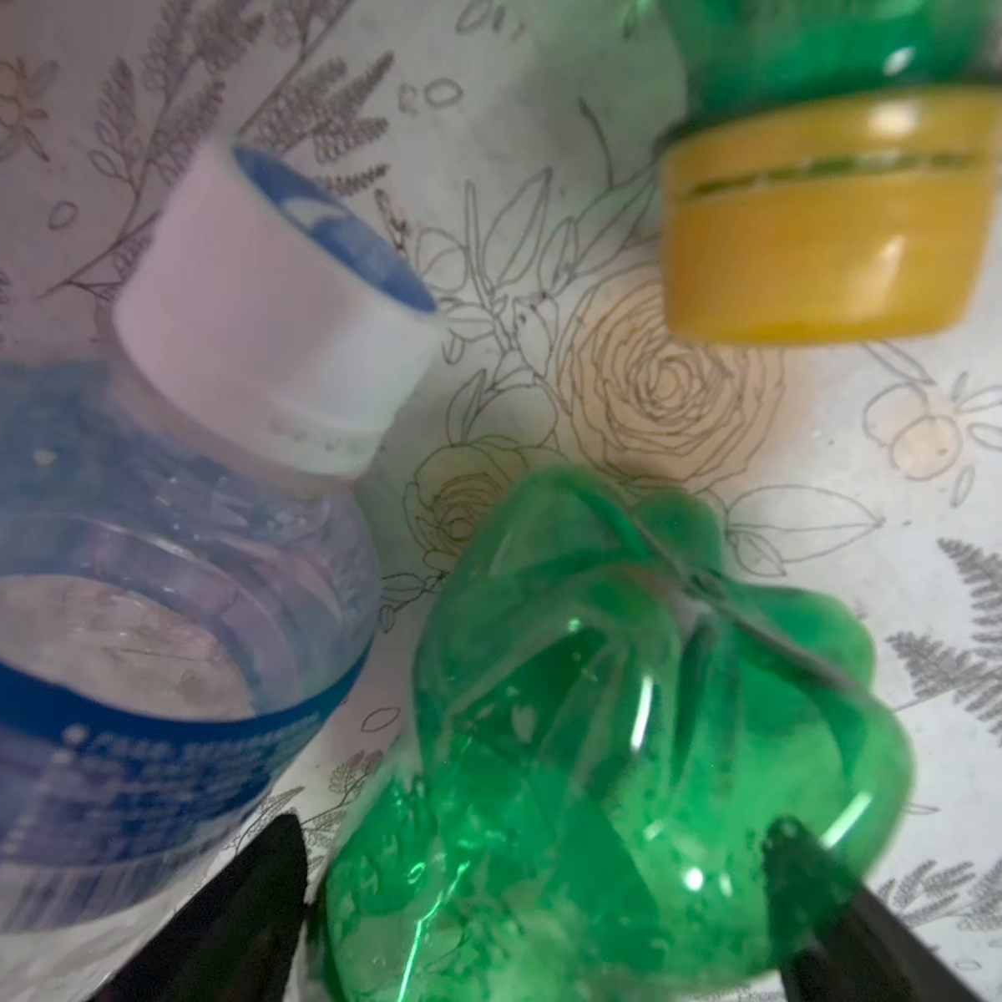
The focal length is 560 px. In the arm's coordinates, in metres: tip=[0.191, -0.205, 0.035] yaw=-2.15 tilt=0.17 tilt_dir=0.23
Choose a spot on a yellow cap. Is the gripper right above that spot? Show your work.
Yellow cap: pixel (831, 203)
Going straight down, the gripper lands at: (551, 724)
Gap right in the image ≈ 0.028 m
Gap up in the image ≈ 0.087 m
Image right, in the arm's axes = (cos(yaw), sin(yaw)) = (cos(-2.15), sin(-2.15)) = (-0.547, -0.837)
Image up, in the arm's axes = (-sin(yaw), cos(yaw)) = (0.837, -0.547)
Move = gap right * image right + gap up * image up = 0.028 * (-0.547, -0.837) + 0.087 * (0.837, -0.547) = (0.058, -0.071) m
Target = tip + move = (0.191, -0.205) + (0.058, -0.071) = (0.249, -0.276) m
Length of the move = sqrt(0.058^2 + (-0.071)^2) = 0.092 m
Lined up (within 0.02 m)? 0.092 >= 0.02, so no
